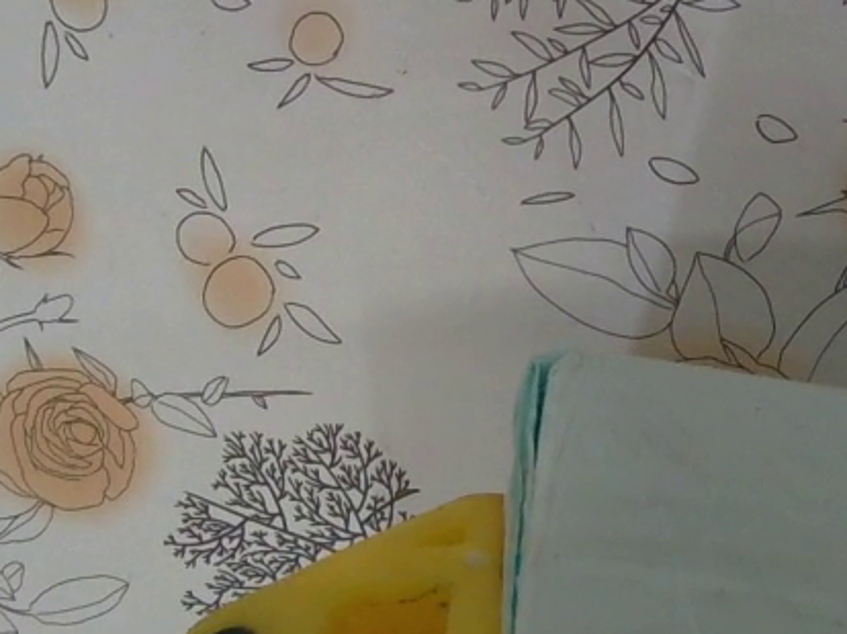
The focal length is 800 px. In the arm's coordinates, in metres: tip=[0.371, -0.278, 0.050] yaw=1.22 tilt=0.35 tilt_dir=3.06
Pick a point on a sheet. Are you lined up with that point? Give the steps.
Sheet: pixel (314, 88)
Going straight down, the gripper lands at: (545, 446)
Error right in the image ≈ -0.036 m
Error up in the image ≈ 0.054 m
Image right, in the arm's axes = (cos(yaw), sin(yaw)) = (cos(1.22), sin(1.22)) = (0.344, 0.939)
Image up, in the arm's axes = (-sin(yaw), cos(yaw)) = (-0.939, 0.344)
Move = error right * image right + error up * image up = -0.036 * (0.344, 0.939) + 0.054 * (-0.939, 0.344) = (-0.063, -0.015) m
Goal = tip + move = (0.371, -0.278) + (-0.063, -0.015) = (0.308, -0.293) m
Length of the move = sqrt((-0.063)^2 + (-0.015)^2) = 0.065 m
Lined up (within 0.02 m)? 0.065 >= 0.02, so no
